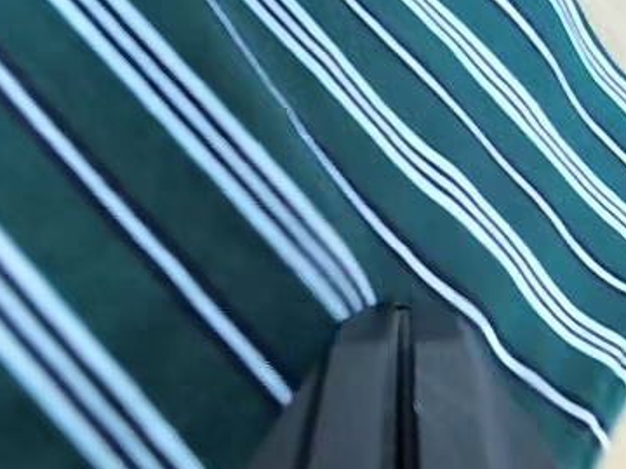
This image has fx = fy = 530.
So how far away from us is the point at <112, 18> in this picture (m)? 0.128 m, roughly.
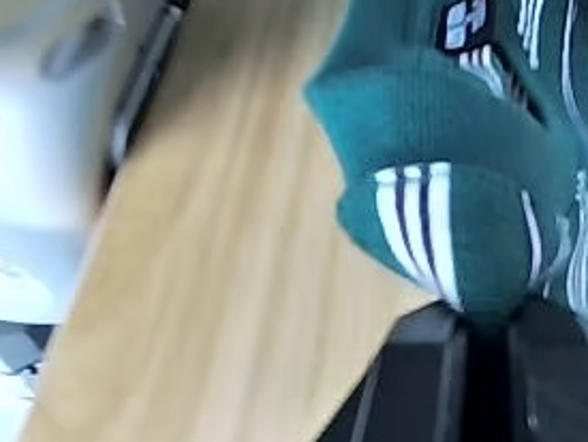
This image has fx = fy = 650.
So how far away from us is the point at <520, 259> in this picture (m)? 0.078 m, roughly.
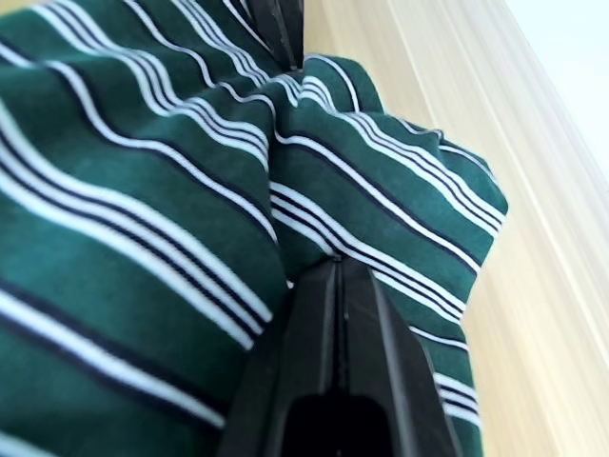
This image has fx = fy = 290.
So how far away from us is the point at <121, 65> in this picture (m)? 0.084 m, roughly.
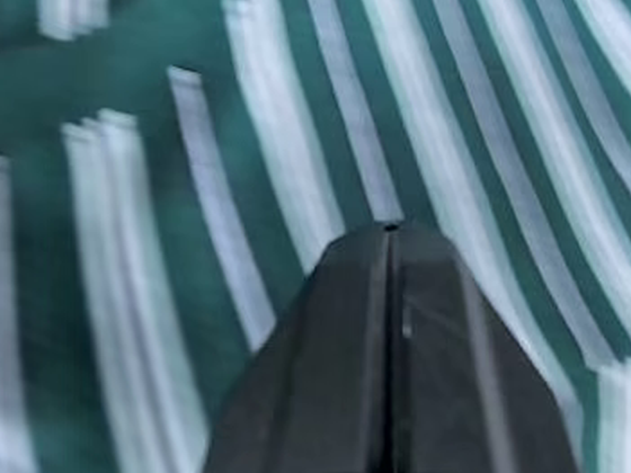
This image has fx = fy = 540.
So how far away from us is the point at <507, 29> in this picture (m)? 0.156 m, roughly.
